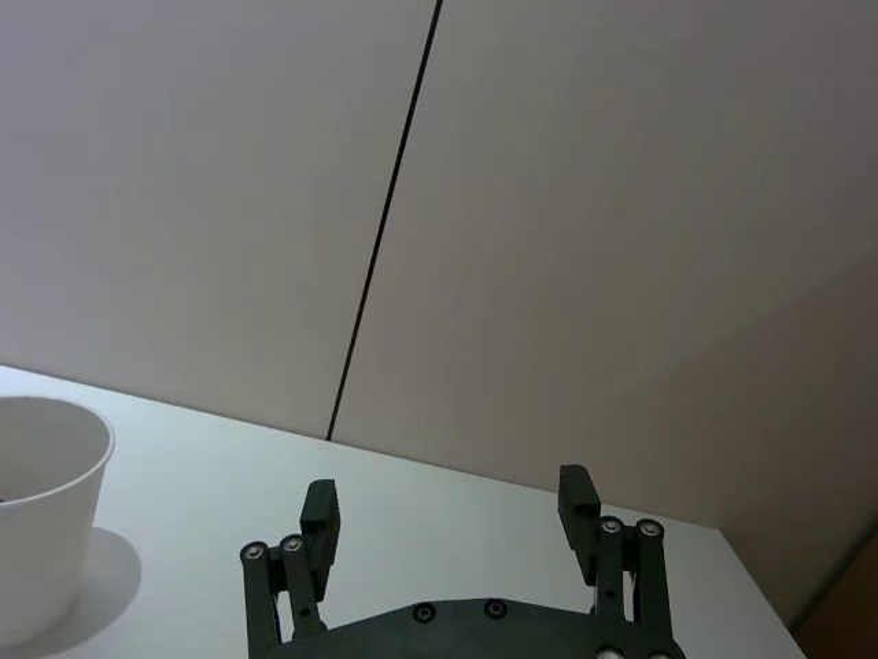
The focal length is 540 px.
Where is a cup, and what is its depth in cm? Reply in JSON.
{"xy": [41, 522], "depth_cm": 24.5}
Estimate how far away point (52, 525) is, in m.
0.250
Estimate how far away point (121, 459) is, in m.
0.425
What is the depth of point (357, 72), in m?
0.381
